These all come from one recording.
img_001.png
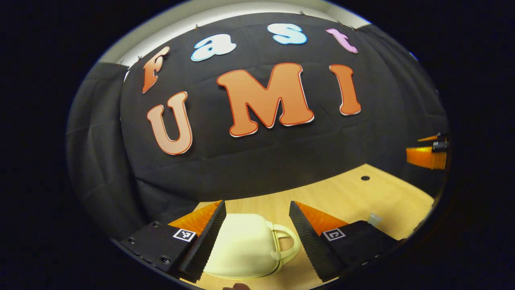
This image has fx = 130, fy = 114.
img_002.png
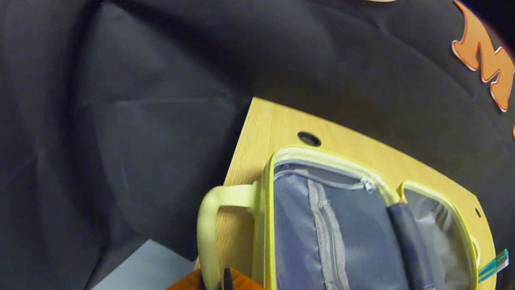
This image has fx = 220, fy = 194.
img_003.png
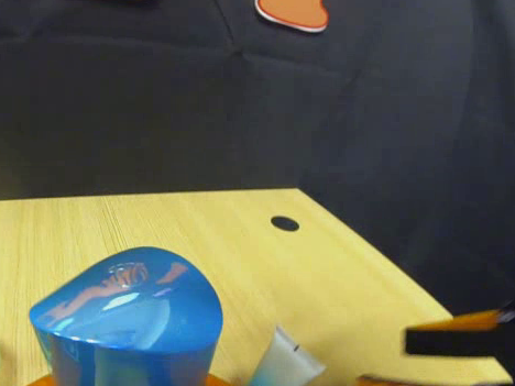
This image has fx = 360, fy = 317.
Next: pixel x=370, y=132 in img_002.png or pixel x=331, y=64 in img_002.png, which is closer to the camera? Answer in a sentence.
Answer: Of pixel x=370, y=132 in img_002.png and pixel x=331, y=64 in img_002.png, nearest the camera position is pixel x=331, y=64 in img_002.png.
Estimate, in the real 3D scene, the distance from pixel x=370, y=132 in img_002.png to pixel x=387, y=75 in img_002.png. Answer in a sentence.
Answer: A string stretched from pixel x=370, y=132 in img_002.png to pixel x=387, y=75 in img_002.png would measure 7.6 inches.
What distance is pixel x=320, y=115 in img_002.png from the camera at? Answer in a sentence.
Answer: The camera sees pixel x=320, y=115 in img_002.png at a depth of 22.3 inches.
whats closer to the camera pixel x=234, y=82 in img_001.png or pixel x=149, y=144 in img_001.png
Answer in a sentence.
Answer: Between pixel x=234, y=82 in img_001.png and pixel x=149, y=144 in img_001.png, the lens is nearest to pixel x=234, y=82 in img_001.png.
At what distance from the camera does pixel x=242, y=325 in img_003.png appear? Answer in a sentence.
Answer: The distance between the lens and pixel x=242, y=325 in img_003.png is 15.6 inches.
